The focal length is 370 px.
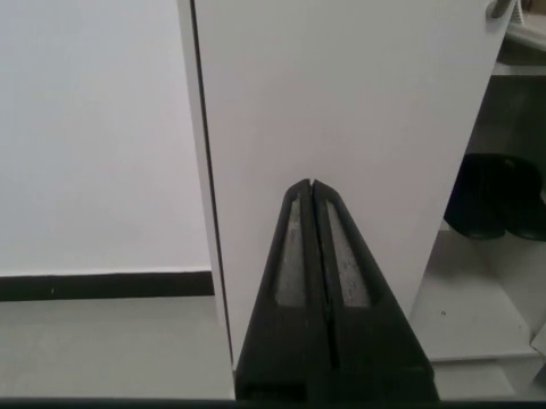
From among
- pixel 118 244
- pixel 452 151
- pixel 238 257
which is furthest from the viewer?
pixel 118 244

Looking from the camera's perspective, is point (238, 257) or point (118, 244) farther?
point (118, 244)

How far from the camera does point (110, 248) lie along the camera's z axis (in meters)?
0.794

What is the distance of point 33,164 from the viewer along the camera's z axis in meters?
0.683

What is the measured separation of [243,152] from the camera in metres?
0.358

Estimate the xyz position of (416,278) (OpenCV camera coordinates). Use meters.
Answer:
(0.187, 0.097, 0.476)

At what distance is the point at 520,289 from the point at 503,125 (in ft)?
1.013

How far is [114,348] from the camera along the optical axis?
2.526ft

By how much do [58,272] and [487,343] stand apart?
87.9cm

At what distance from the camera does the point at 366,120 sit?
1.139 ft

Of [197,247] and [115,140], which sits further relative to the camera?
[197,247]

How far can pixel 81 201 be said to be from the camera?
729mm

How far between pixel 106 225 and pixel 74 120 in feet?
0.728

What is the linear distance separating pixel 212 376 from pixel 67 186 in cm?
46.4

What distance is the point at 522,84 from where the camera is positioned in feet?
2.089

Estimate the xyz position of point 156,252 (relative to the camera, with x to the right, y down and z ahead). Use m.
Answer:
(-0.254, 0.105, 0.805)

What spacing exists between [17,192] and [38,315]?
295 millimetres

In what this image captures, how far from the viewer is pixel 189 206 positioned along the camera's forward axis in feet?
2.440

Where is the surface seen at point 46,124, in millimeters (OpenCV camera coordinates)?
(-393, -139, 644)

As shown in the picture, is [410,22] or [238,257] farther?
[238,257]

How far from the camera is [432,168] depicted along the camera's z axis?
381mm

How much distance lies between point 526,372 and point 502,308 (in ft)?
0.409

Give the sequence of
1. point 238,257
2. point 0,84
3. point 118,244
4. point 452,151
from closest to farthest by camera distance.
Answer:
point 452,151 < point 238,257 < point 0,84 < point 118,244
